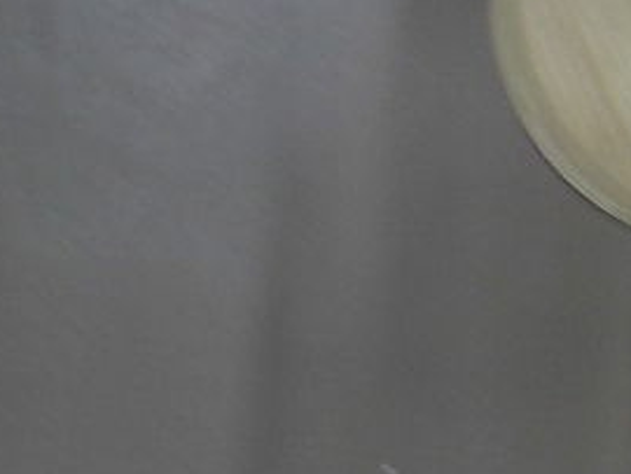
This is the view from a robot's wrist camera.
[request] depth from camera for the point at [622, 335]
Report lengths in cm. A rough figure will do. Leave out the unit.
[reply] 35
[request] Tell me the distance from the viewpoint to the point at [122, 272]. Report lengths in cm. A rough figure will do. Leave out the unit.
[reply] 31
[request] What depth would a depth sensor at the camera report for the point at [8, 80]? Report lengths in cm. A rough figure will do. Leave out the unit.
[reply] 32
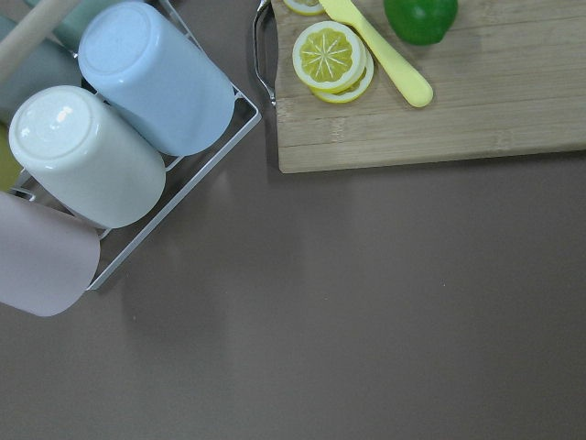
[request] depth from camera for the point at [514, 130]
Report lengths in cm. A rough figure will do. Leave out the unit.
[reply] 35
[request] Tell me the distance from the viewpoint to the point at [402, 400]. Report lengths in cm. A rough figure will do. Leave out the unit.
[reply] 36
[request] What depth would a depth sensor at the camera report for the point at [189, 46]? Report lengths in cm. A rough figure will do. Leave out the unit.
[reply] 26
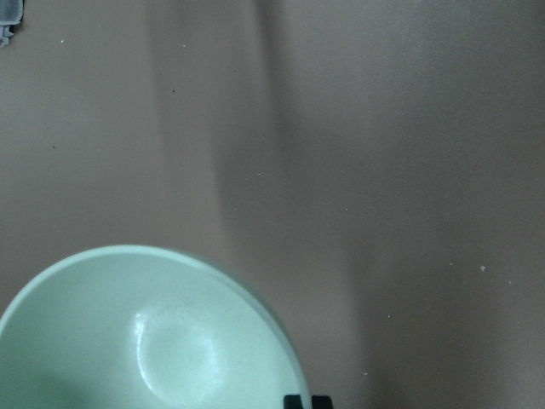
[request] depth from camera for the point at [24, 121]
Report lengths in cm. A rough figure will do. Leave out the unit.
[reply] 48
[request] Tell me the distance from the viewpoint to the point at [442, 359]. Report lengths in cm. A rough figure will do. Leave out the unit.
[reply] 27
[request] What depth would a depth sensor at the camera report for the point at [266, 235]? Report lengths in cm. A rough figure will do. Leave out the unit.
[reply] 33
